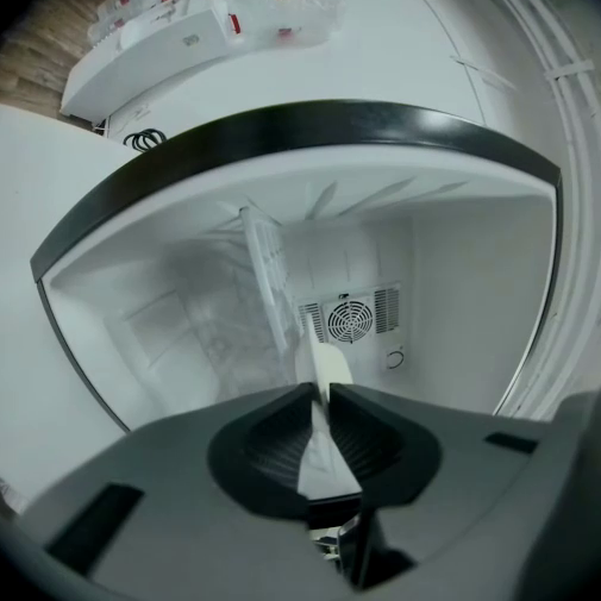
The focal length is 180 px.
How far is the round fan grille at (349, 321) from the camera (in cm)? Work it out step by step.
Actual size ≈ 7.9 cm
Edges: (330, 331), (370, 311)
Size in the image = sqrt((370 - 330)^2 + (331 - 311)^2) = 45 px
Distance = focal length * actual size / size in the image = 180 * 7.9 / 45 = 31.6 cm
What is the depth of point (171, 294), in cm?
20.4
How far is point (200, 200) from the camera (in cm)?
5.9
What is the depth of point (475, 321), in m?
0.186
